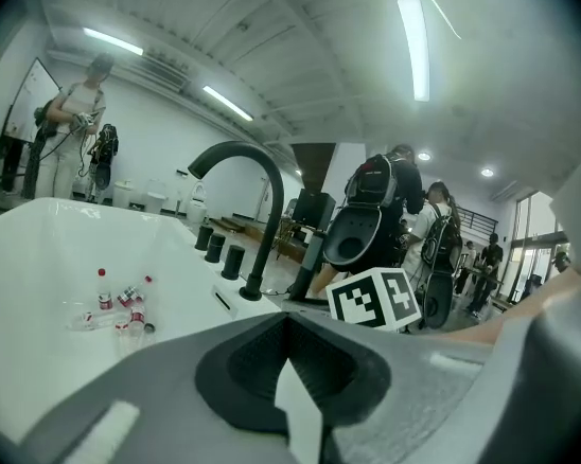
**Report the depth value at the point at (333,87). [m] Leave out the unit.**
2.0

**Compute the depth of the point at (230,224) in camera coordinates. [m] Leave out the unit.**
4.2

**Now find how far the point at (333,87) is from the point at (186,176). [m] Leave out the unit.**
3.7

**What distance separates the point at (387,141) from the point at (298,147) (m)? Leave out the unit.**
2.3

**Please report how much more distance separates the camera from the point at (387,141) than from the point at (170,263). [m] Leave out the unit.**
1.9

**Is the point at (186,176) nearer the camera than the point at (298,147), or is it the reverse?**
point at (186,176)

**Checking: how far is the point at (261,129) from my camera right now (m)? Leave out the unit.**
3.8

